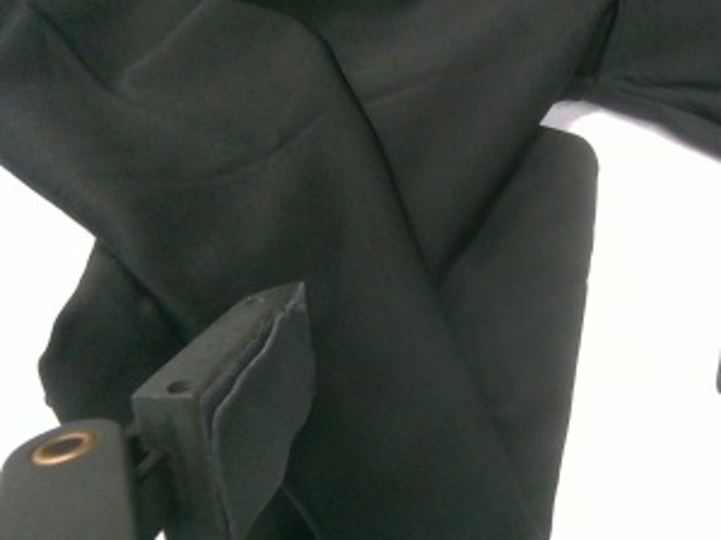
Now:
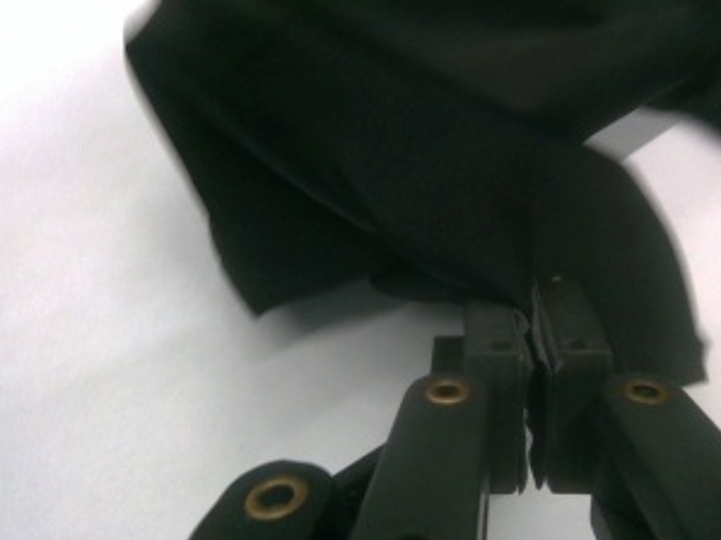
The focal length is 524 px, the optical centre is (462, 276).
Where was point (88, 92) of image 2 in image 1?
out of view
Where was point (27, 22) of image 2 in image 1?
out of view
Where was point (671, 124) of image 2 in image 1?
[588, 110]
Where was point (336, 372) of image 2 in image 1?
hidden
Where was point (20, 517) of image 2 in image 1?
out of view
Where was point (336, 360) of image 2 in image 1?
hidden
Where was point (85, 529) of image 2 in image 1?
out of view
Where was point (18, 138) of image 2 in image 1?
out of view
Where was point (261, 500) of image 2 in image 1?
on the gripper
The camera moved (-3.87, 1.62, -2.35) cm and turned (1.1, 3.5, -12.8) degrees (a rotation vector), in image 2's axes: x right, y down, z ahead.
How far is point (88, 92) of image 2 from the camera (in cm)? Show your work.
Match in image 1: out of view, so can't triangulate
Depth by eye: about 14.3 cm
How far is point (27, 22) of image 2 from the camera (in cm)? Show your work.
Match in image 1: out of view, so can't triangulate
Depth by eye: about 14.6 cm
